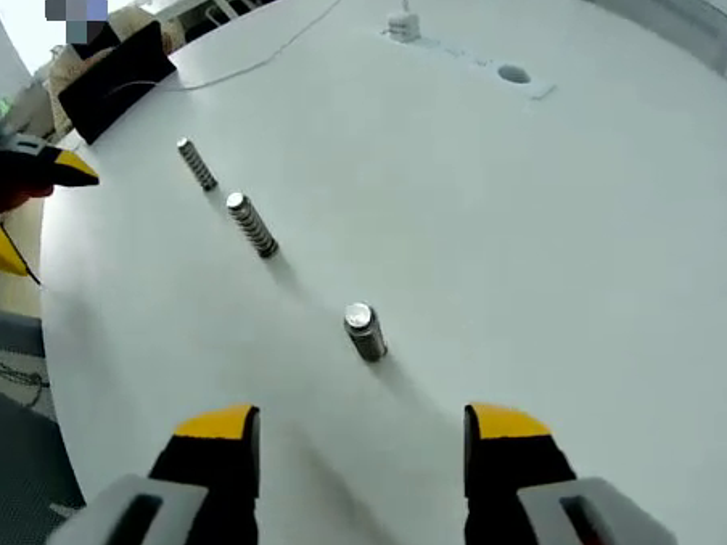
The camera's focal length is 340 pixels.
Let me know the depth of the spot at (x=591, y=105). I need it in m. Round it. 0.28 meters
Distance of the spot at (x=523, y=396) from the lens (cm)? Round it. 17 centimeters
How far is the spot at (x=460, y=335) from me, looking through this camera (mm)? 191 millimeters
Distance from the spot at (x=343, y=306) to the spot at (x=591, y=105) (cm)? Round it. 34 centimeters
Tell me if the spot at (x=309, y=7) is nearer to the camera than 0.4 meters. no
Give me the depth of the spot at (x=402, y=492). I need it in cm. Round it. 15 centimeters
